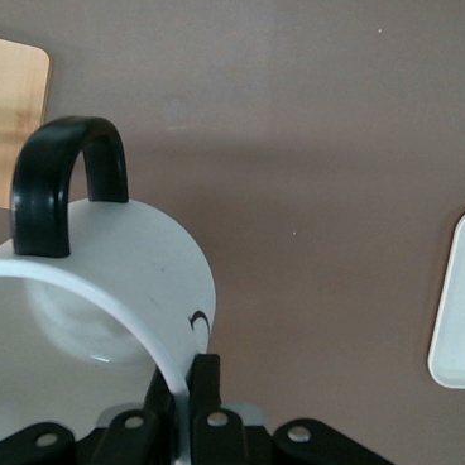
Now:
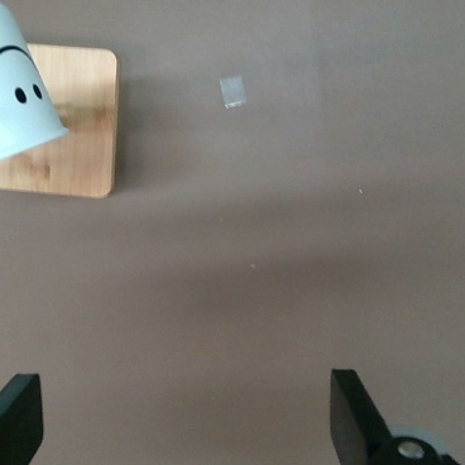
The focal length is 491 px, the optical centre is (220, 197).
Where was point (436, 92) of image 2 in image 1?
[381, 144]
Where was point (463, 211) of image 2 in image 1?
[388, 263]
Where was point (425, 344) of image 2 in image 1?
[334, 384]
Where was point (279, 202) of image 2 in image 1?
[211, 235]
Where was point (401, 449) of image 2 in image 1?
on the gripper
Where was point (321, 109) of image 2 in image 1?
[266, 145]
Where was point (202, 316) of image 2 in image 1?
hidden
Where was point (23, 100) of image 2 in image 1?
moved
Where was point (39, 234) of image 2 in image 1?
out of view
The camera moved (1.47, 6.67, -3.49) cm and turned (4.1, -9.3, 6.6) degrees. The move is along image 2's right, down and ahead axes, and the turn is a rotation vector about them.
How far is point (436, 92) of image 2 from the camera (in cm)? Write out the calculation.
In image 1: (381, 144)
Lens distortion: small
Without the rotation = (381, 144) rotated by (-4.1, 9.3, -6.6) degrees = (468, 153)
Parallax in y = 153 - 92 = 61 px
Pixels from centre = 153 - 197 = -44 px
Depth = (focal length * move down - pixels from centre * move ahead) / parallax = (491 * 6.67 - (-44) * (-3.49)) / 61 = (3274.97 - 153.56) / 61 = 3121.41 / 61 = 51.2 cm
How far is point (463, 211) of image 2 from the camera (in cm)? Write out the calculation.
In image 1: (388, 263)
Lens distortion: small
Without the rotation = (388, 263) rotated by (-4.1, 9.3, -6.6) degrees = (495, 279)
Parallax in y = 279 - 211 = 68 px
Pixels from centre = 279 - 197 = 82 px
Depth = (focal length * move down - pixels from centre * move ahead) / parallax = (491 * 6.67 - 82 * (-3.49)) / 68 = (3274.97 - (-286.18)) / 68 = 3561.15 / 68 = 52.4 cm
